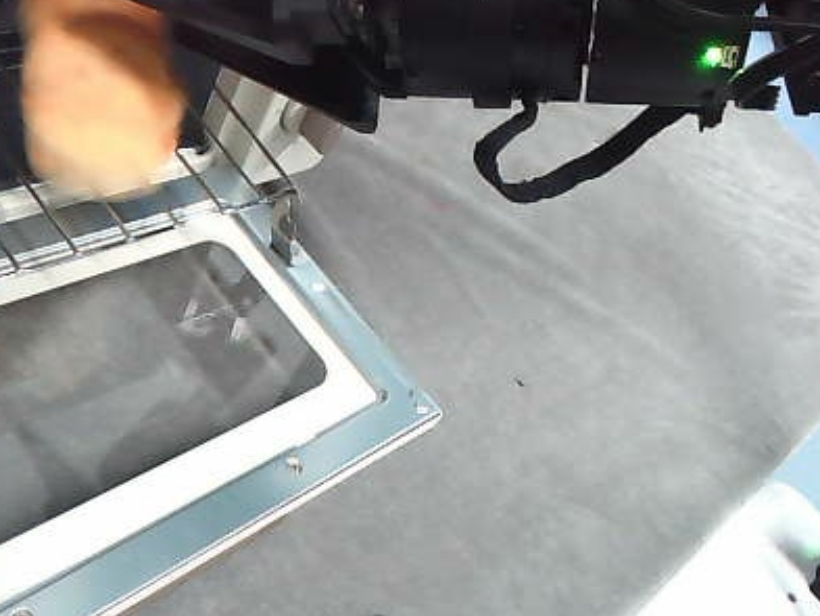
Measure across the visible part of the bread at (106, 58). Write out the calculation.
Real size ≈ 4.8 cm
Edge pixels: (22, 69), (171, 51)
Apparent size = √((171 - 22)² + (69 - 51)²) = 150 px
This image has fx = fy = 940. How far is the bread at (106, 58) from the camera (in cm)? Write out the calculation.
Depth = focal length · real size / apparent size = 940 · 4.8 / 150 = 30.1 cm
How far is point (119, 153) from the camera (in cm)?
32.2
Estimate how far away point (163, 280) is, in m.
0.466
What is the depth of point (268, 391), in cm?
45.5
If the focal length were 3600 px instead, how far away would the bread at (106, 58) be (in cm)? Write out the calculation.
Depth = focal length · real size / apparent size = 3600 · 4.8 / 150 = 115.2 cm
